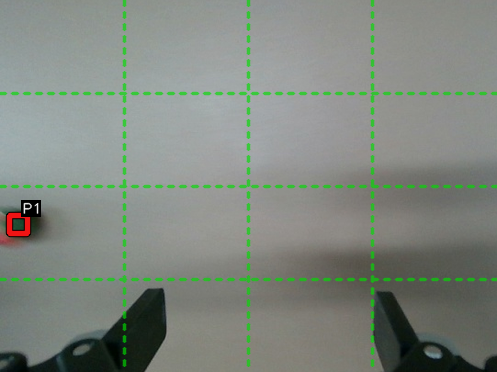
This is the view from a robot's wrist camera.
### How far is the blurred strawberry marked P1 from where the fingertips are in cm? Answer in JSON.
{"answer_cm": 27.1}

